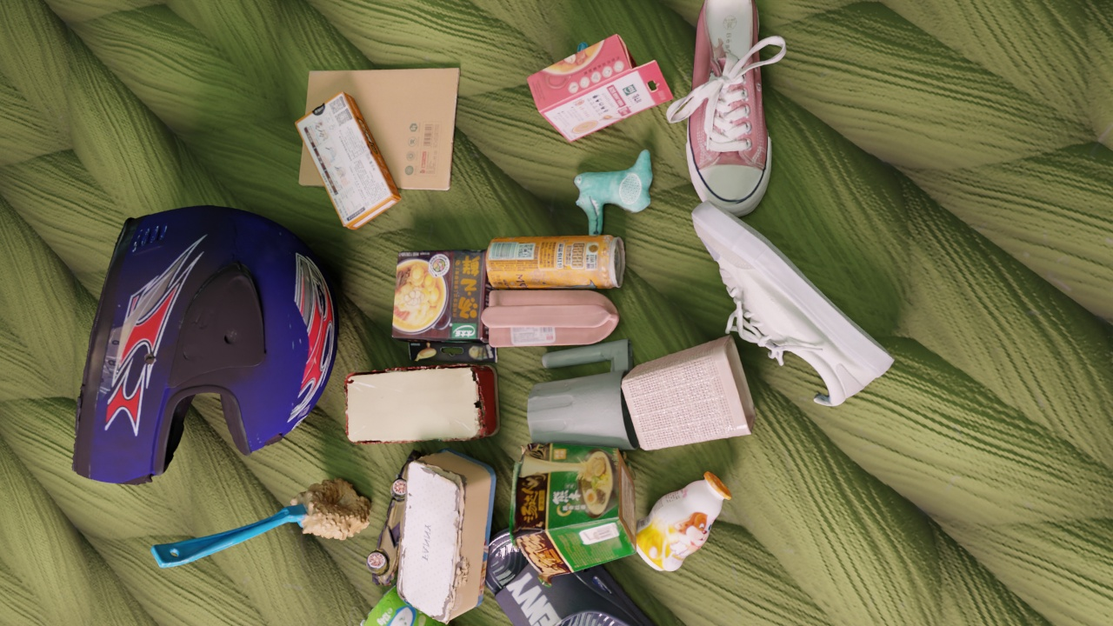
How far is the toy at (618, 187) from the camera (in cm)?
87.7
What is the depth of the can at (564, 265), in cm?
87.6
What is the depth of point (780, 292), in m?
0.749
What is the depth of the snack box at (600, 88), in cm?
84.1
